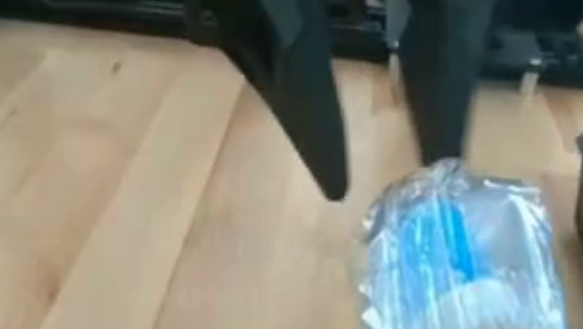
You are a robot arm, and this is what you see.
The spot at pixel x=72, y=320 is how far from the spot at pixel x=283, y=320 (centimeters)? Reply in plain English.
Roughly 9 cm in a straight line.
In this picture, how far from the camera is the spot at pixel x=362, y=101 (centimeters)? Reply in plain English.
About 45 cm.
How far does the camera sit from the spot at pixel x=283, y=320 (centimeters)? Reply in plain English.
Roughly 28 cm.
